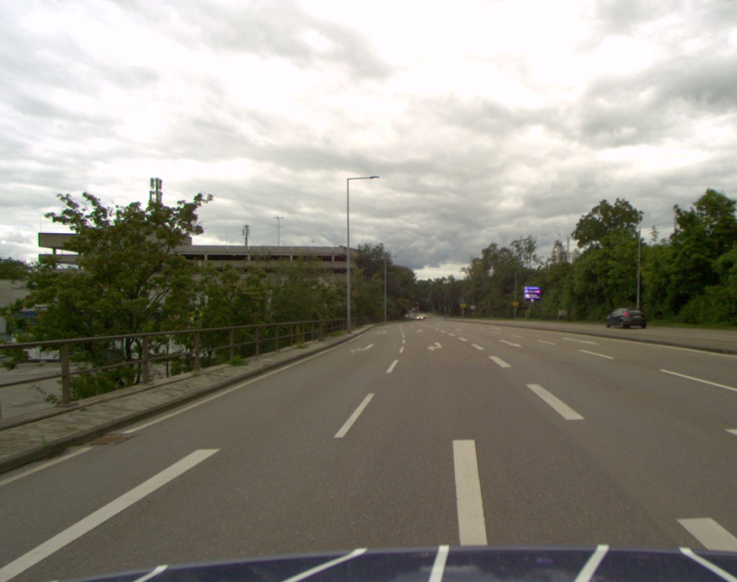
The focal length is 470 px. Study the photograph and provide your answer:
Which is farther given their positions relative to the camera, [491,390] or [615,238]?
[615,238]

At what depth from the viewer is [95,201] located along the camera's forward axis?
584 inches

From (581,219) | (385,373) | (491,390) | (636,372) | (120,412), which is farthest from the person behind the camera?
(581,219)

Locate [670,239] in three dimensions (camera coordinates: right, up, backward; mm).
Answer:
(25802, 4418, -36640)

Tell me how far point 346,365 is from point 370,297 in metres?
52.9

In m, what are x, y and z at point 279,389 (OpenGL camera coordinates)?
(-1.88, -2.21, -10.86)

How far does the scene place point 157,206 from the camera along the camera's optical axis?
1609 centimetres

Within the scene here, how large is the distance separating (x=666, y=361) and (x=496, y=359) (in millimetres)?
4963

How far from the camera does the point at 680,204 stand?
31378 mm

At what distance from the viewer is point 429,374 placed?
12017 millimetres

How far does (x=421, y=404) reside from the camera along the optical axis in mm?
8276

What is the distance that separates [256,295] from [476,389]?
9446 millimetres

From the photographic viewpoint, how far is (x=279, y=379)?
12.6 meters

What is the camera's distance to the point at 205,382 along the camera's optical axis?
1132 cm

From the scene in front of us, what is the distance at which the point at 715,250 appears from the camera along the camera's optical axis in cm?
2937

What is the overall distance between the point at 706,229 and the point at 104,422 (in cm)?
3617

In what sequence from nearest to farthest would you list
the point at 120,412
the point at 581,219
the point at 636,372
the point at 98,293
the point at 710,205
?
1. the point at 120,412
2. the point at 636,372
3. the point at 98,293
4. the point at 710,205
5. the point at 581,219

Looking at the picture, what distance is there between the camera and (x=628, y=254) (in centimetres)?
3752

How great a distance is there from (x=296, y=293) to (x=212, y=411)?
16.3 metres

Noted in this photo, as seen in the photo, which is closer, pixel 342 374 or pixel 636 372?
pixel 636 372

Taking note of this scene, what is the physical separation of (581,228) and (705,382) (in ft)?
150

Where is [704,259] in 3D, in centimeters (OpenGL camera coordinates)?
(2282, 216, -2873)

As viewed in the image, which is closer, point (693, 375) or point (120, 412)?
point (120, 412)
